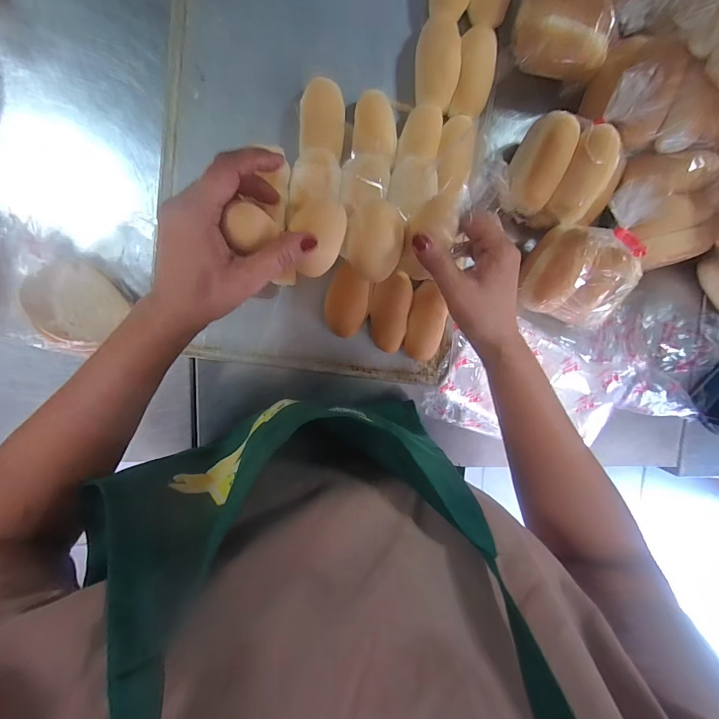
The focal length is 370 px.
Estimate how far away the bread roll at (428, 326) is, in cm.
41.1
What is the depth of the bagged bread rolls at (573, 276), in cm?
38.7
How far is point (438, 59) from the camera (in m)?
0.360
